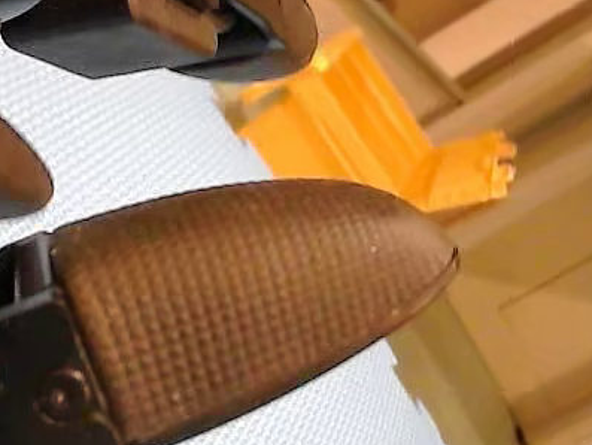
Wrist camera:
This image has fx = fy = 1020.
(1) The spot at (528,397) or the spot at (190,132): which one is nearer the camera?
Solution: spot at (190,132)
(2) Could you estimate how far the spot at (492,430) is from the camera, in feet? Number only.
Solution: 9
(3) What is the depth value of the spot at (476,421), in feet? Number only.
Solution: 8
